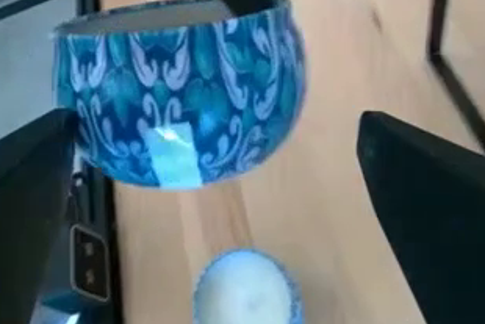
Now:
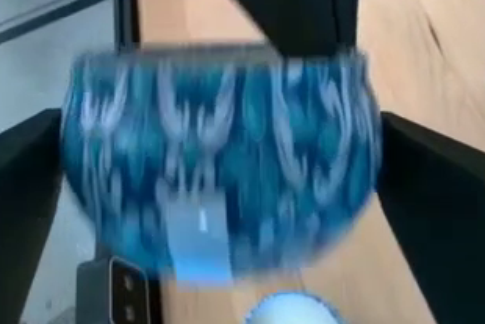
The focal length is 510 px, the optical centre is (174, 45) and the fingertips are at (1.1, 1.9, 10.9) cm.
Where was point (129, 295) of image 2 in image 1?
[89, 259]
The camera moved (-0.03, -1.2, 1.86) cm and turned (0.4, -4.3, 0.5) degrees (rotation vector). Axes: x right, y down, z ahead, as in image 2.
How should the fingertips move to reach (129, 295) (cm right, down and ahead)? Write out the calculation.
In image 1: (89, 259)
Lens distortion: small
Corrected for the turn = (89, 259) rotated by (-0.4, 4.3, -0.5) degrees = (130, 262)
Disparity in y = 262 − 295 = -33 px
Pixels from centre = 262 − 45 = 217 px
Depth = (focal length × move down − pixels from centre × move ahead) / disparity = (510 × (-1.2) − 217 × 1.86) / (-33) = (-612 − 403.62) / (-33) = -1015.62 / (-33) = 30.8 cm
Right of the camera = (x − centre x) × depth / focal length = (129 − 174) × 30.8 / 510 = -2.7 cm
Down from the camera = (y − centre y) × depth / focal length = (295 − 45) × 30.8 / 510 = 15.1 cm
Offset = (right, down, depth) − fingertips = (-2.7, 15.1, 30.8) − (1.1, 1.9, 10.9) = (-3.8, 13.2, 19.9) cm
Between the fingers? no
